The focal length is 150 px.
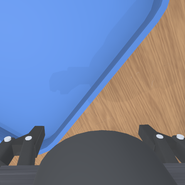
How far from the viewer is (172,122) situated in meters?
0.206

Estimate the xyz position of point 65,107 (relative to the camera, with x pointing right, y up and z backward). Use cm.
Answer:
(-3.3, -1.9, -18.4)

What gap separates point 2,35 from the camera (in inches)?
5.90

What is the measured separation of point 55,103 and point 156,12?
141 millimetres

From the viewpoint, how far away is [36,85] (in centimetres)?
17.1

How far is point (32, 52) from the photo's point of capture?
0.520 feet

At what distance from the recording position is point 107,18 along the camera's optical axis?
0.504 ft

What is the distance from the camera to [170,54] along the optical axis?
175mm

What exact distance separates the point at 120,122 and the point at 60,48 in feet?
0.395

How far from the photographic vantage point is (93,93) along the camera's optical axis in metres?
0.159

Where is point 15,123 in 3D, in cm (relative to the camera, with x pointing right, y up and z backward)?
(-10.1, -4.0, -18.6)

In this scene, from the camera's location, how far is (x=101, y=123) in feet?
0.653

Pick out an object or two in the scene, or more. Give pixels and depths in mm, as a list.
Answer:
- tray (42, 60): 162 mm

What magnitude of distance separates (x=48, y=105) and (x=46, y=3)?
4.38 inches
